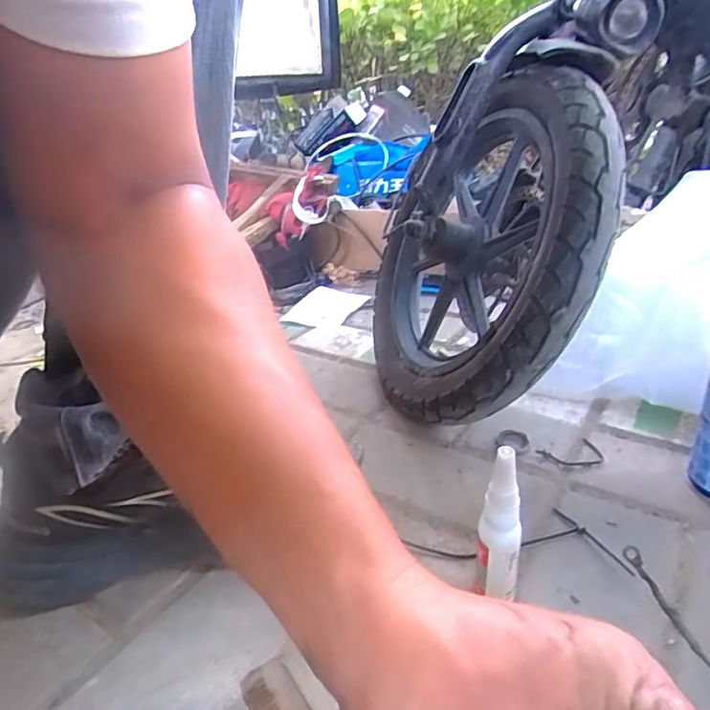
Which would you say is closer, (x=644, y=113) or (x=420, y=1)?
(x=644, y=113)

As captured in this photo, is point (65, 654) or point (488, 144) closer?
point (65, 654)

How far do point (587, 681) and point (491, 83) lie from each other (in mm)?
506

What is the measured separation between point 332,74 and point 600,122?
935 mm

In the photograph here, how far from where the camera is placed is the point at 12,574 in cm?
39.2

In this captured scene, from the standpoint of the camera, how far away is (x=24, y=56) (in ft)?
0.733

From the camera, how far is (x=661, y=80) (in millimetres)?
866

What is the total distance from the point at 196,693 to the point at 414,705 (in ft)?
0.783

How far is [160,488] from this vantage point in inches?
15.25

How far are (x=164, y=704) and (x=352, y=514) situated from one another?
0.231 meters

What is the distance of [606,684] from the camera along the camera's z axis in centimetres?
14.9

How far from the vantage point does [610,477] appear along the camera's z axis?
492 millimetres

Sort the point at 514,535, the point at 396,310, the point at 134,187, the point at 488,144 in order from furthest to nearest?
1. the point at 396,310
2. the point at 488,144
3. the point at 514,535
4. the point at 134,187

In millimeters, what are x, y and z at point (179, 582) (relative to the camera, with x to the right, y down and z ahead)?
(-128, 165, 420)

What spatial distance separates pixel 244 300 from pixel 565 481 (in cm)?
36.0

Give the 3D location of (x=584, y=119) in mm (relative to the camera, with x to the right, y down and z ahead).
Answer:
(179, -184, 452)

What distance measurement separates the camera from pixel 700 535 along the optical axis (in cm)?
42.2

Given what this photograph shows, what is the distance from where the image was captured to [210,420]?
214 mm

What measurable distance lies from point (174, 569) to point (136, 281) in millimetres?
272

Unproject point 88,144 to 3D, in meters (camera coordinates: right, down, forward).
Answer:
(-0.107, -0.085, 0.233)

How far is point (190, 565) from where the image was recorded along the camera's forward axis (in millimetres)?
430

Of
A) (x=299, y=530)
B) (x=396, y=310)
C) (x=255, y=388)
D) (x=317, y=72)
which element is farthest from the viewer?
(x=317, y=72)

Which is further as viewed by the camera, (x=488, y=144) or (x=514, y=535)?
(x=488, y=144)
